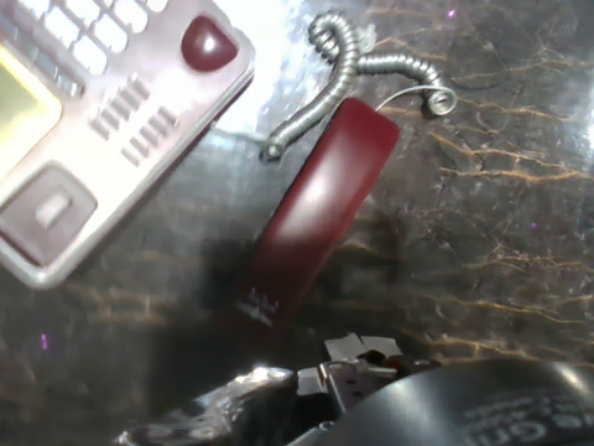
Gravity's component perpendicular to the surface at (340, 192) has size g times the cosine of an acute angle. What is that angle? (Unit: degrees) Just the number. 5
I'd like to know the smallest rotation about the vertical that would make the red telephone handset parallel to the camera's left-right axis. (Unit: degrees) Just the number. 58
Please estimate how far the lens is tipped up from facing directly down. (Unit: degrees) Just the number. 10
